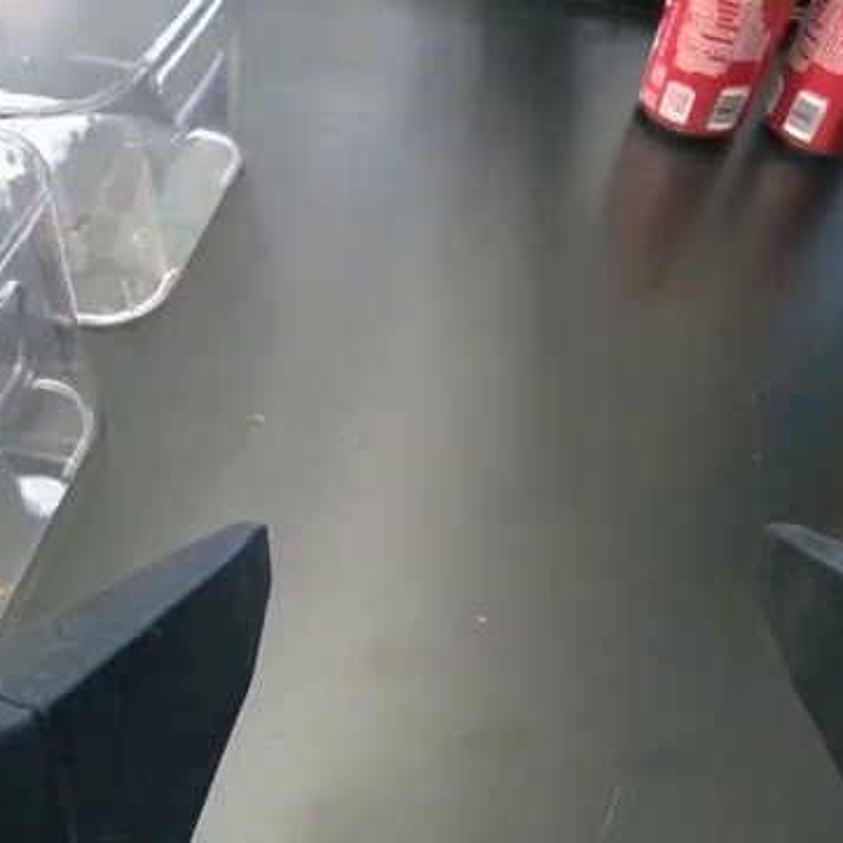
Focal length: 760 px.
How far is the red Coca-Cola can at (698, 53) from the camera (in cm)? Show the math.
Physical span ≈ 5.9 cm
Edge pixels: (657, 40), (762, 75)
Apparent span = √((762 − 657)² + (75 − 40)²) = 111 px
Distance = focal length × physical span / apparent span = 760 × 5.9 / 111 = 40.4 cm
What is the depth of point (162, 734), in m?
0.08
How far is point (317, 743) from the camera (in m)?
0.23
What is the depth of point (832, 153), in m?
0.43
